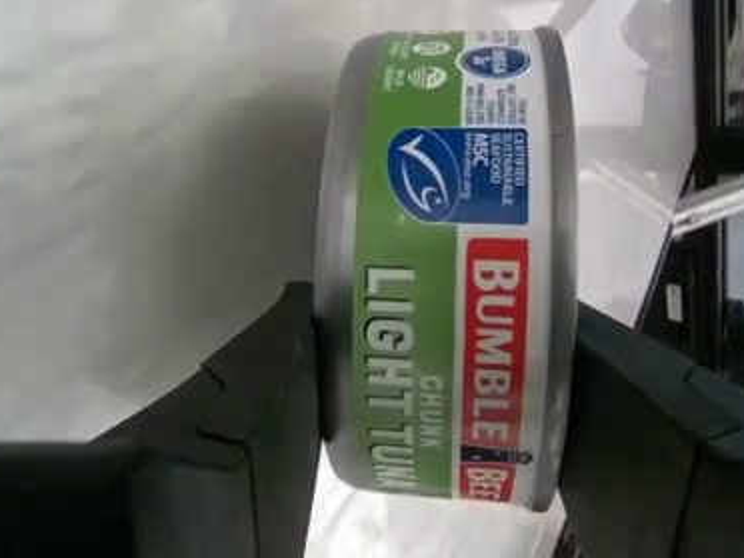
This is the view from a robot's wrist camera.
Operator: Tell me how long the can is, end to end. Report lengths in inches. Number only.
Robot: 2.7
Operator: Wider than 0.58 inches? I mean the can. (Y/N)
Robot: Y
